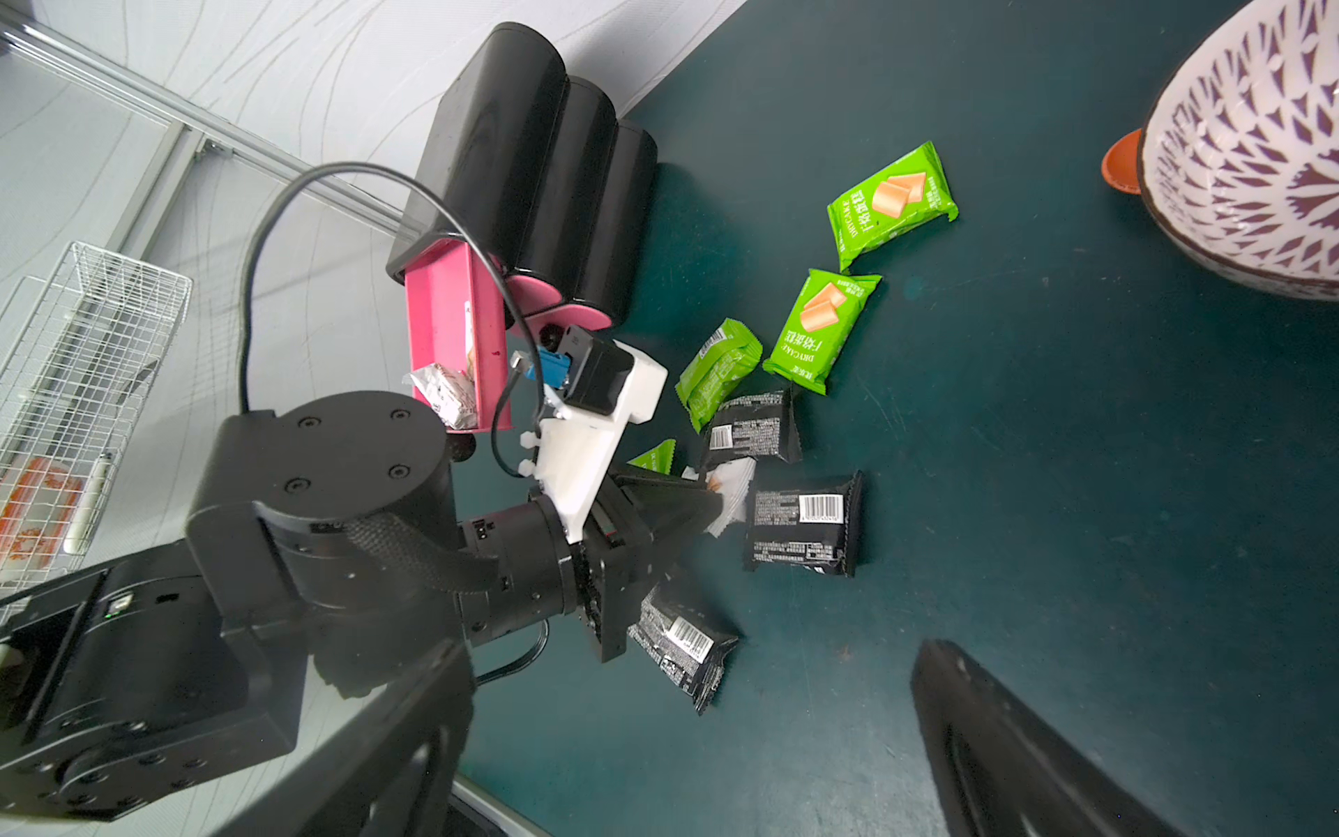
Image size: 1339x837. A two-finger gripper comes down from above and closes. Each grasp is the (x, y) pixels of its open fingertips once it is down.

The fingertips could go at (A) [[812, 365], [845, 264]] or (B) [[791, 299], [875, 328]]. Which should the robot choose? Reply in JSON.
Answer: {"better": "B", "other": "finger_hits_object"}

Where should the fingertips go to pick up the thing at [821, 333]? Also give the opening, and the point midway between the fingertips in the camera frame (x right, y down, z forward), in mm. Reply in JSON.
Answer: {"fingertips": [[785, 317], [863, 342]], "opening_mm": 65, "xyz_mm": [95, -51, 321]}

